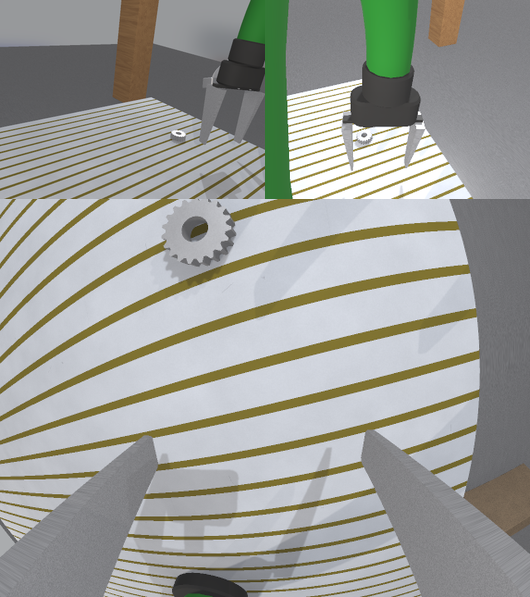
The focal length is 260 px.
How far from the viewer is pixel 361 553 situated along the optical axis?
0.652 feet

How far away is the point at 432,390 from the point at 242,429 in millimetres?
124

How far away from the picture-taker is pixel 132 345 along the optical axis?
0.144 meters

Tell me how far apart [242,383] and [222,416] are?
0.082 feet

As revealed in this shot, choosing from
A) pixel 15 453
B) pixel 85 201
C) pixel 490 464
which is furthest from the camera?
pixel 490 464

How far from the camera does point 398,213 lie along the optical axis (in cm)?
10.4

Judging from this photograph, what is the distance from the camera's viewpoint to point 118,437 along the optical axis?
0.561ft

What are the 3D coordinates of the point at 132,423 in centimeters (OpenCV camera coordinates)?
(-9.4, 1.9, 16.5)

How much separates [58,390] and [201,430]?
0.129 meters

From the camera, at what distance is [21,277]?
0.416 feet

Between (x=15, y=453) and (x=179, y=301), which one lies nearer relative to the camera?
(x=179, y=301)

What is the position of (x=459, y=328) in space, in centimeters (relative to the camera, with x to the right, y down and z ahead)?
(12.1, -4.2, 12.3)

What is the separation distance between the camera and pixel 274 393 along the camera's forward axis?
14.8cm

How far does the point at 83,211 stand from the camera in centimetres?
11.0

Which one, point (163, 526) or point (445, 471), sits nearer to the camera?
point (445, 471)

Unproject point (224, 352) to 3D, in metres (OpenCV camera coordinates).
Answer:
(-0.023, -0.026, 0.141)

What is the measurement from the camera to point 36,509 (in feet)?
0.796

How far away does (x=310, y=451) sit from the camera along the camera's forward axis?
0.528ft

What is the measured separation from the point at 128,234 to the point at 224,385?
0.370ft

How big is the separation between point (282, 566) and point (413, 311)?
9.41 inches

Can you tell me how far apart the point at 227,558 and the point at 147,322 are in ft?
0.709

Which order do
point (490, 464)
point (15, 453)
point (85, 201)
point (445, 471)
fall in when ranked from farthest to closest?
1. point (490, 464)
2. point (15, 453)
3. point (445, 471)
4. point (85, 201)

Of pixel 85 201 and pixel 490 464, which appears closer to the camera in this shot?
pixel 85 201
